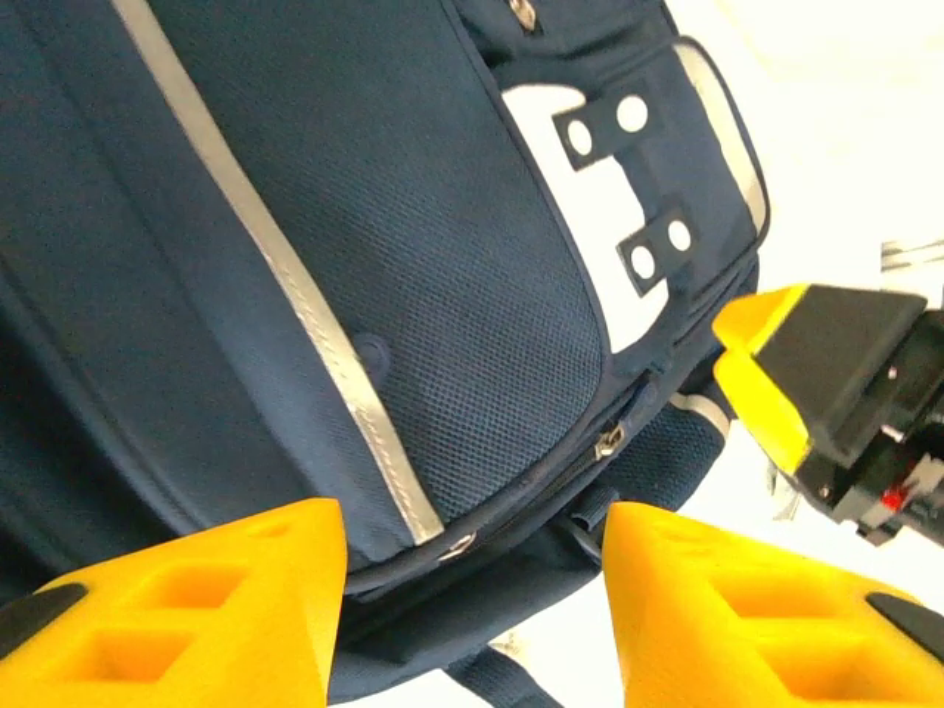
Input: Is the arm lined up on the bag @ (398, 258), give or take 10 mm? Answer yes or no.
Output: no
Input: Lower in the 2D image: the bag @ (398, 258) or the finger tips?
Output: the finger tips
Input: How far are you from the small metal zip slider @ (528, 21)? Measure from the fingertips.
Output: roughly 223 mm
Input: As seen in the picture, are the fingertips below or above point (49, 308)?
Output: below
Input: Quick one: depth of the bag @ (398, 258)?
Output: roughly 162 mm
